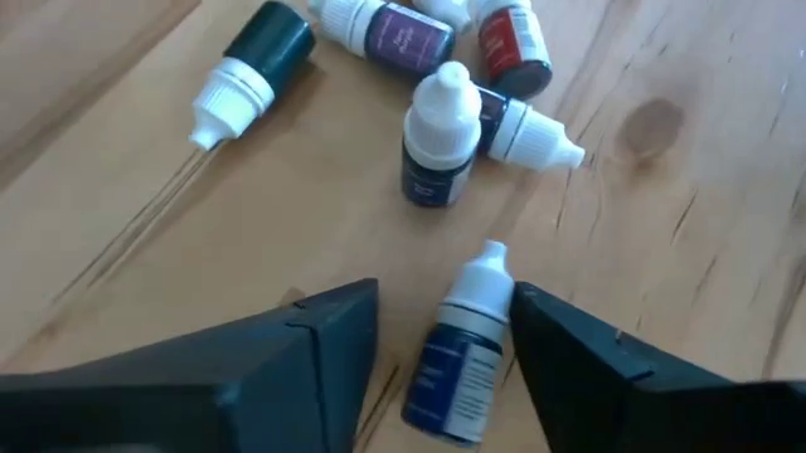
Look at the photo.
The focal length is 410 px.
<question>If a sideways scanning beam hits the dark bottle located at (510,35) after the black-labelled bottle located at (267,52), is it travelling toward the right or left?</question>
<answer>Right</answer>
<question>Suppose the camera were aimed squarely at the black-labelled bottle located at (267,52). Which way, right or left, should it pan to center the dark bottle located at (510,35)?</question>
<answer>Right</answer>
